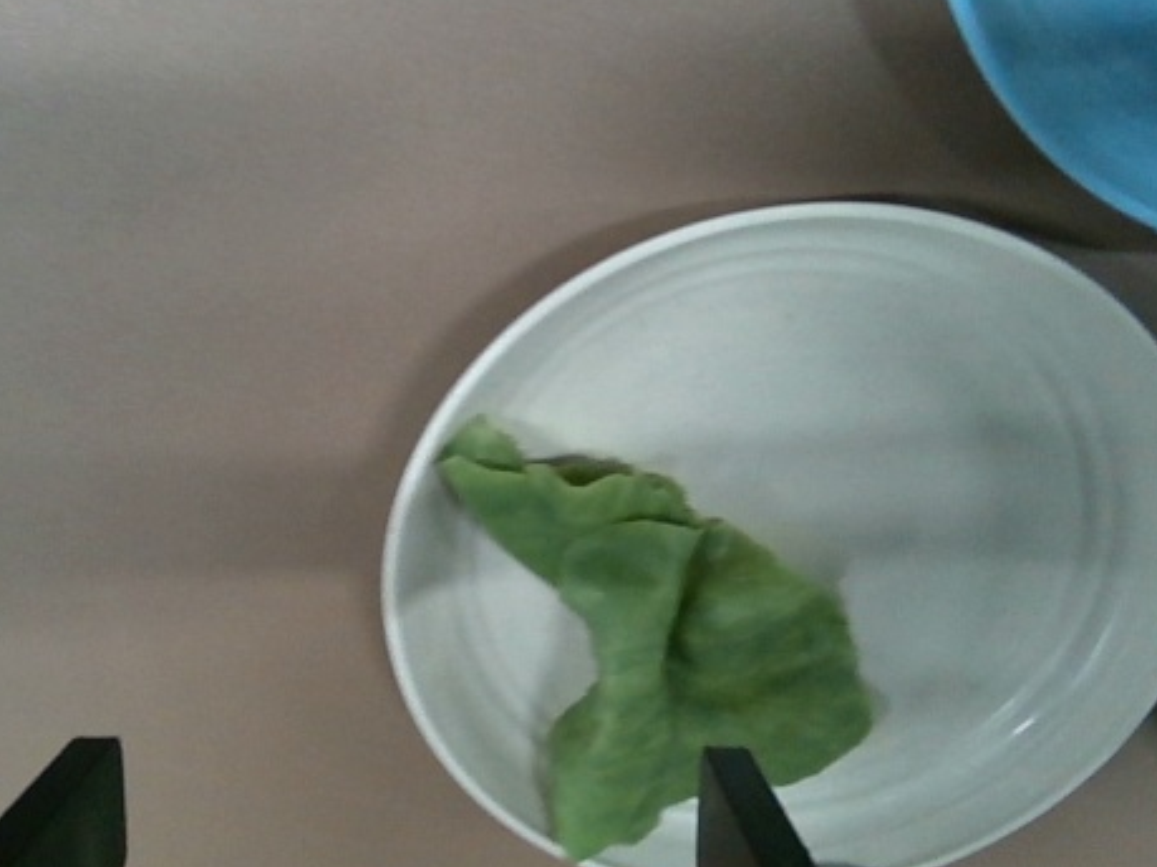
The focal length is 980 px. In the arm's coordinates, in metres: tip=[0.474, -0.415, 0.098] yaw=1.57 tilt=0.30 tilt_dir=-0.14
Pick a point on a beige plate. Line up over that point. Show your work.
Beige plate: at (969, 414)
Going straight down, the gripper lands at: (447, 538)
Offset right in the picture ≈ 0.129 m
Offset up in the picture ≈ 0.030 m
Picture right, in the arm's axes = (cos(yaw), sin(yaw)) = (cos(1.57), sin(1.57)) = (0.001, 1.000)
Picture up, in the arm's axes = (-sin(yaw), cos(yaw)) = (-1.000, 0.001)
Move = offset right × picture right + offset up × picture up = 0.129 × (0.001, 1.000) + 0.030 × (-1.000, 0.001) = (-0.030, 0.129) m
Target = tip + move = (0.474, -0.415) + (-0.030, 0.129) = (0.444, -0.286) m
Length of the move = √((-0.030)² + 0.129²) = 0.132 m
Already lined up (within 0.02 m)? 0.132 ≥ 0.02, so no
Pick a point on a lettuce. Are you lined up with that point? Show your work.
Lettuce: at (684, 638)
Going straight down, the gripper lands at: (447, 538)
Offset right in the picture ≈ 0.060 m
Offset up in the picture ≈ -0.025 m
Picture right, in the arm's axes = (cos(yaw), sin(yaw)) = (cos(1.57), sin(1.57)) = (0.001, 1.000)
Picture up, in the arm's axes = (-sin(yaw), cos(yaw)) = (-1.000, 0.001)
Move = offset right × picture right + offset up × picture up = 0.060 × (0.001, 1.000) + (-0.025) × (-1.000, 0.001) = (0.025, 0.060) m
Target = tip + move = (0.474, -0.415) + (0.025, 0.060) = (0.499, -0.355) m
Length of the move = √(0.025² + 0.060²) = 0.065 m
Lined up (within 0.02 m)? 0.065 ≥ 0.02, so no
